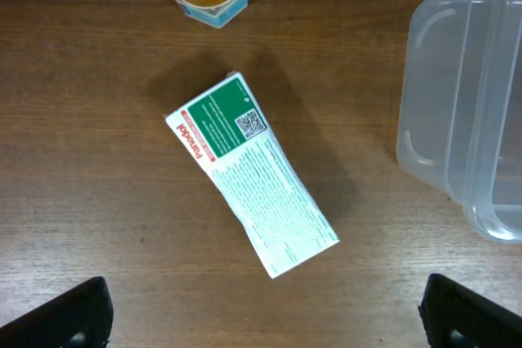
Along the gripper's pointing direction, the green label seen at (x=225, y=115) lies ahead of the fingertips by 11.1cm.
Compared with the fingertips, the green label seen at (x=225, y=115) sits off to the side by 2.5cm left.
